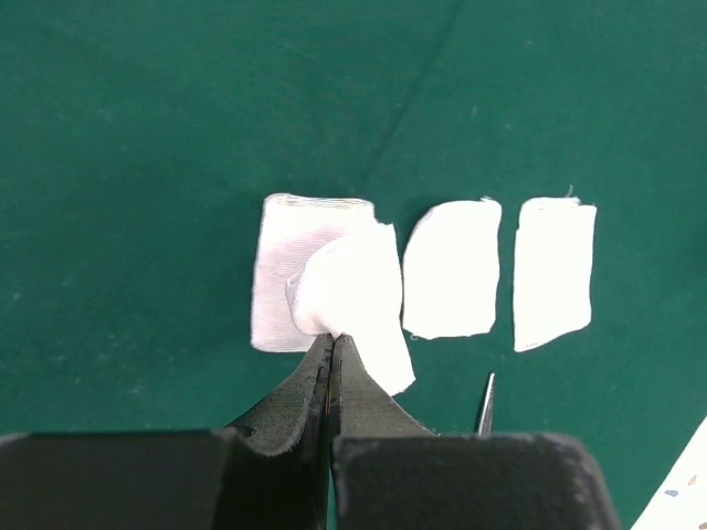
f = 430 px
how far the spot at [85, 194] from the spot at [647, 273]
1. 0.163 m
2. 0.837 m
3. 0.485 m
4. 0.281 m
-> 4. 0.281 m
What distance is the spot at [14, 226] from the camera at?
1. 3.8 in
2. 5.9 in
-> 2. 5.9 in
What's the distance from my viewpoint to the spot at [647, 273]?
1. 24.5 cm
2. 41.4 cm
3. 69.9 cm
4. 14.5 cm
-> 1. 24.5 cm
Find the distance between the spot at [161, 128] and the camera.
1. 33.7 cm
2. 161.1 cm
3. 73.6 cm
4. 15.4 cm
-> 4. 15.4 cm
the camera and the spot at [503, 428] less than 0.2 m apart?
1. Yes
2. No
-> 2. No
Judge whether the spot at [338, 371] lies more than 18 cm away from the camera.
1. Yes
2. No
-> 2. No
